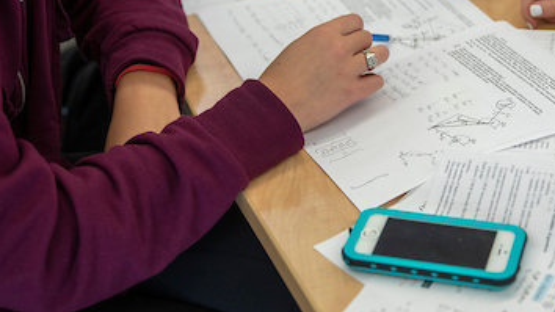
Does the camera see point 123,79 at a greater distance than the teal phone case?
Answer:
Yes
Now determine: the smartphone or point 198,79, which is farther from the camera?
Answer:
point 198,79
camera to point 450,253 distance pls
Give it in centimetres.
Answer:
89.0
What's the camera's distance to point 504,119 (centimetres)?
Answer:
102.5
